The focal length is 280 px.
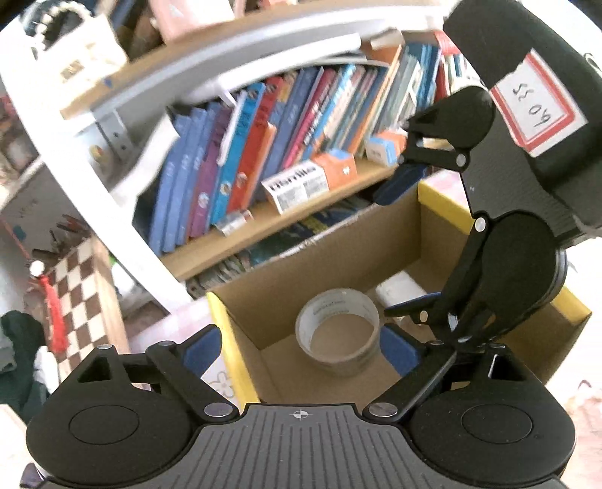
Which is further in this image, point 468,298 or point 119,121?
point 119,121

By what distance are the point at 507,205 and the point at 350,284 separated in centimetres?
21.3

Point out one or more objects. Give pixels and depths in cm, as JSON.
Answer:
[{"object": "bookshelf", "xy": [286, 211], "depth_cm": 41.9}]

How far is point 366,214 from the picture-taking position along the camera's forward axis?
0.26m

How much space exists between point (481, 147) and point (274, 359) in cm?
28.1

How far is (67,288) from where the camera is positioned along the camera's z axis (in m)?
0.30

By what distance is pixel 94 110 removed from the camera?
0.29 metres

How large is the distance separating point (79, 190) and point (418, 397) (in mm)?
358

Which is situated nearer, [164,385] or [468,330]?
[164,385]

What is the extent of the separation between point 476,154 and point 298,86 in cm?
33.9

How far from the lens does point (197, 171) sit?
384mm

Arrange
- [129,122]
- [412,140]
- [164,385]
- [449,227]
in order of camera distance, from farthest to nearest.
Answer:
[129,122], [449,227], [412,140], [164,385]

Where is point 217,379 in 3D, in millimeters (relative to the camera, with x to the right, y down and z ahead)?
(-100, 142, 302)

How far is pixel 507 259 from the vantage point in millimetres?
100

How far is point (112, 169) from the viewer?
1.310 ft

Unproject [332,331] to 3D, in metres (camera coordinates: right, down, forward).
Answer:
(0.034, 0.080, 0.306)

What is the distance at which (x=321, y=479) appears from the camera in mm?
39

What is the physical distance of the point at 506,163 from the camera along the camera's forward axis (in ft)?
0.33
